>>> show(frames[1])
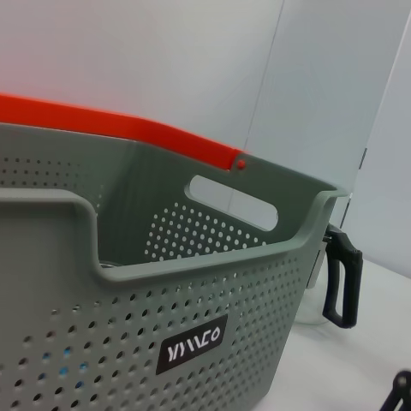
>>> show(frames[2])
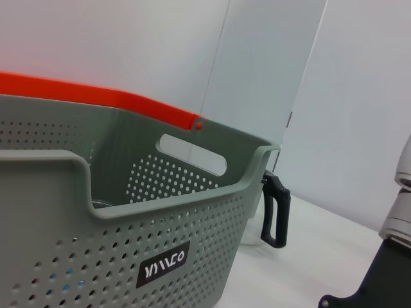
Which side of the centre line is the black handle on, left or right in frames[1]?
right
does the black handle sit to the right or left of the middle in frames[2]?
right
